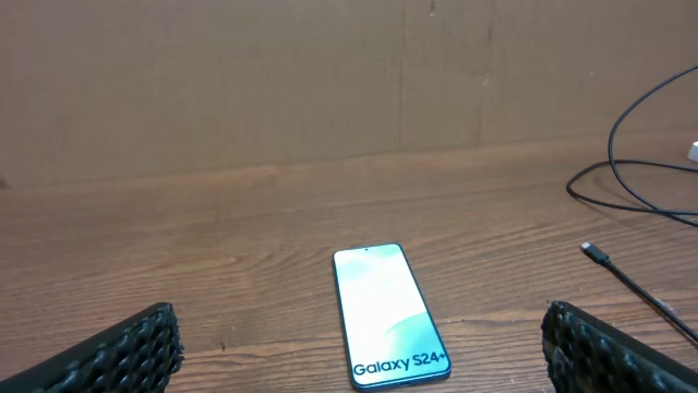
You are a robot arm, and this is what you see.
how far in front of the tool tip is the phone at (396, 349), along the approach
124 millimetres

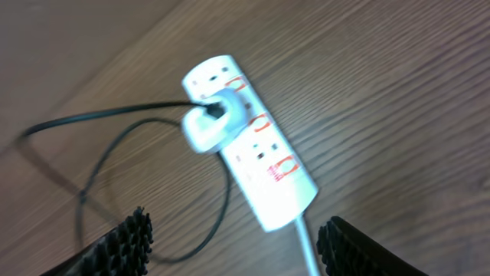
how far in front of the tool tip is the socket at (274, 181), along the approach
145 millimetres

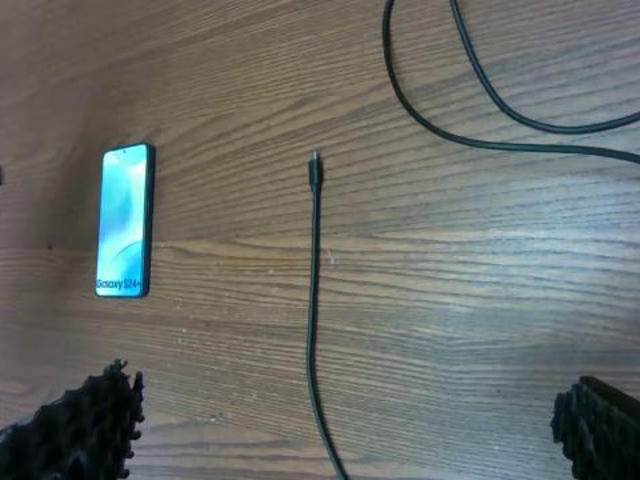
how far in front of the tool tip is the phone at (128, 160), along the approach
371 millimetres

